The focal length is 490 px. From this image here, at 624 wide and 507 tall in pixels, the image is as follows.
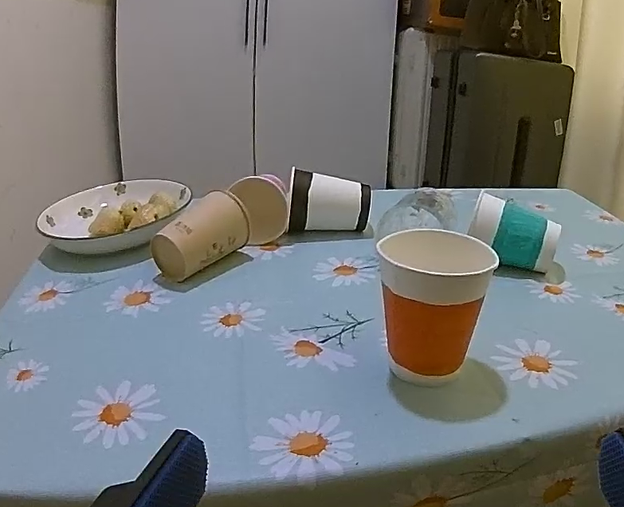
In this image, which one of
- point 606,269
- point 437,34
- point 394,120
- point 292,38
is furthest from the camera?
point 394,120

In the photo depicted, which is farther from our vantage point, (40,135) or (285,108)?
(285,108)

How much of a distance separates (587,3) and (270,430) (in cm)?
147.4

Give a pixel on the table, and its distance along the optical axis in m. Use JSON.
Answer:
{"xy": [323, 482], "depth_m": 0.251}

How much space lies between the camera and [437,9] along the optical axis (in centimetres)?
138.5

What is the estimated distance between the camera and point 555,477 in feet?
0.938

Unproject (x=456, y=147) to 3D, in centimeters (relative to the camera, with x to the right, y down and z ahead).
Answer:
(42.1, -32.4, 140.4)

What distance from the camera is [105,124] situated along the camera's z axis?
1599 millimetres

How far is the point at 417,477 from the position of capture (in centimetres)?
26.0

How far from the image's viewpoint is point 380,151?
1.845m

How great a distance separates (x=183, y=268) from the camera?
1.478 ft

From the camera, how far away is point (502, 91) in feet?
4.177

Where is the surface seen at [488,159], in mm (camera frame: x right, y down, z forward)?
(509, -287, 1368)

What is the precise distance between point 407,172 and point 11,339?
1558 mm

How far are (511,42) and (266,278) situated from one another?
1152 mm

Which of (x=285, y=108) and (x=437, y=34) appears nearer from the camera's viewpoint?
(x=437, y=34)

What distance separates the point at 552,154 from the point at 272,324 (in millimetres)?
1285

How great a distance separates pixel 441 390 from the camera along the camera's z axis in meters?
0.316
